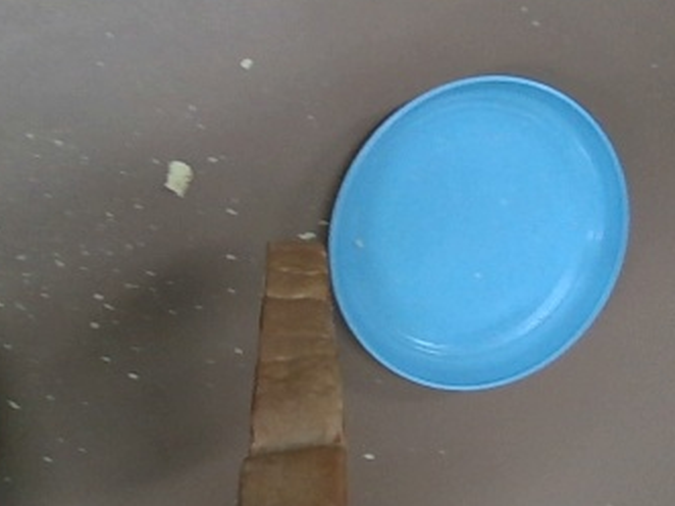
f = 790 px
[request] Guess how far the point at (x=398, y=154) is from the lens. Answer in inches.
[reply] I'd say 18.8 in.
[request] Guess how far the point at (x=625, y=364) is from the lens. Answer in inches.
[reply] I'd say 22.2 in.
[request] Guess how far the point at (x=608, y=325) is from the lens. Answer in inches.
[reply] I'd say 21.7 in.
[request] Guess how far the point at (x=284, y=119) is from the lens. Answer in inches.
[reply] I'd say 18.1 in.
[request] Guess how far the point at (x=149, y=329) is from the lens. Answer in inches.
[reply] I'd say 18.6 in.
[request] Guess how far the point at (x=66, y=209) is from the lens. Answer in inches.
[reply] I'd say 17.4 in.
